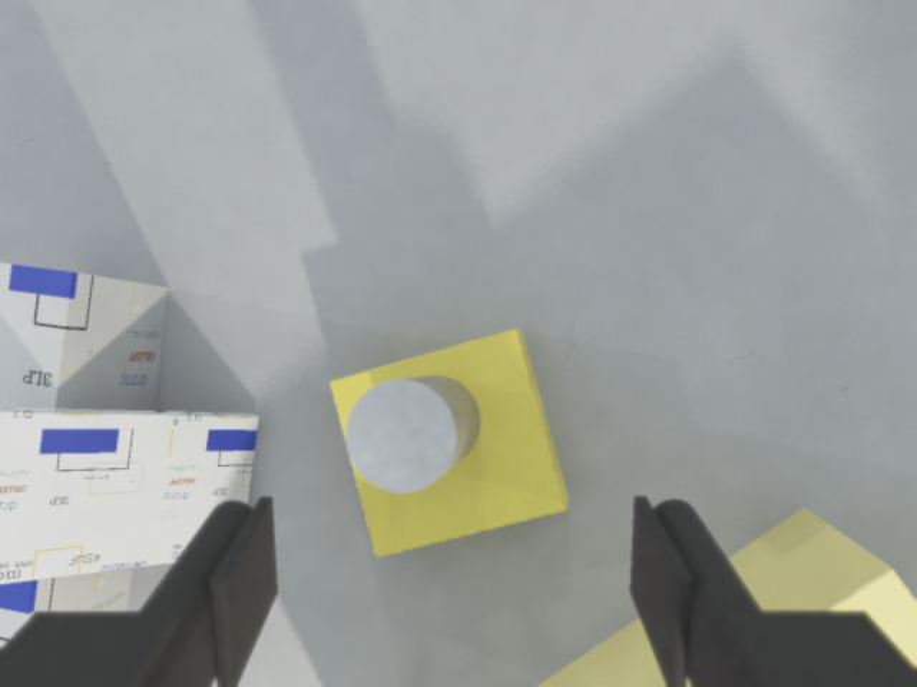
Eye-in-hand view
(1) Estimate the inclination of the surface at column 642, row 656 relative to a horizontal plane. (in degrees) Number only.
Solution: 90
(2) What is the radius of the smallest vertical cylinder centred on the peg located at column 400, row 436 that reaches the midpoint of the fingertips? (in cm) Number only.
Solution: 2.7
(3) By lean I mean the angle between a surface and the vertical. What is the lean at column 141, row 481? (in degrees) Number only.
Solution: 33
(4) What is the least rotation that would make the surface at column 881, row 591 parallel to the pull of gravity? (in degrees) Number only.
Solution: 90
